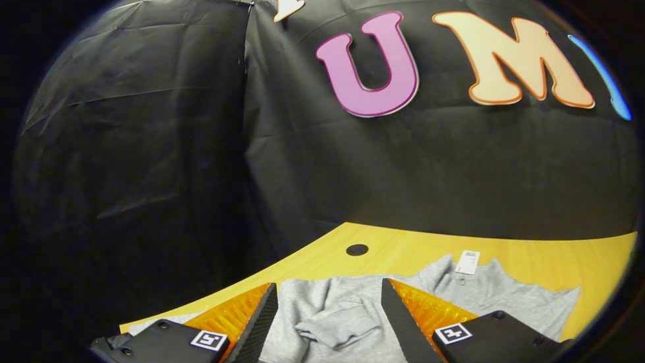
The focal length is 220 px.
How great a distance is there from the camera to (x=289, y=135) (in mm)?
723

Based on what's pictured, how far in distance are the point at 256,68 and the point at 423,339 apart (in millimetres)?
985

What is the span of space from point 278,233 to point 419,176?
61.3 cm

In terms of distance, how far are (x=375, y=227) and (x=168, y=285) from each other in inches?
31.98

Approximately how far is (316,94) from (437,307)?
646 mm

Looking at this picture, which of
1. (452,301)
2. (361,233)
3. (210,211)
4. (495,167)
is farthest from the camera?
(210,211)

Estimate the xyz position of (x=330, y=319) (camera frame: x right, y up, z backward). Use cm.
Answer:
(0.9, -22.6, -24.4)

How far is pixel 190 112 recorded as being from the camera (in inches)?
23.10

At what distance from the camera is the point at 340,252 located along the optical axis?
0.489 m

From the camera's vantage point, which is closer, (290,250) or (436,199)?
(436,199)

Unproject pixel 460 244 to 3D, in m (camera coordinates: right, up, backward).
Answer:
(0.323, -0.164, -0.394)

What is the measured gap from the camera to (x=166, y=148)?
0.536 meters

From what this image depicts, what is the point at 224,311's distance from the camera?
0.296 feet

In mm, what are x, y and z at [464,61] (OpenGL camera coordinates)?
(304, 304, -306)

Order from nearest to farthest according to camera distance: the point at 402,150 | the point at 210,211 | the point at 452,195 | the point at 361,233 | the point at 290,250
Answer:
1. the point at 452,195
2. the point at 402,150
3. the point at 361,233
4. the point at 210,211
5. the point at 290,250

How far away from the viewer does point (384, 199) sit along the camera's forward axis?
21.65 inches

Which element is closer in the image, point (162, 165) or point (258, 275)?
point (258, 275)

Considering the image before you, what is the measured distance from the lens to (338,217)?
68.5 cm

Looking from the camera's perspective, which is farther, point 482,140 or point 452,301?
point 482,140

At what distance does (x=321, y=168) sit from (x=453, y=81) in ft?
1.574

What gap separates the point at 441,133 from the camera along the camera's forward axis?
40.3 cm

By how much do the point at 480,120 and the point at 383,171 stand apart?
0.289 m

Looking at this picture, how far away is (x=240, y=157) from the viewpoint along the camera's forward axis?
79.7 centimetres
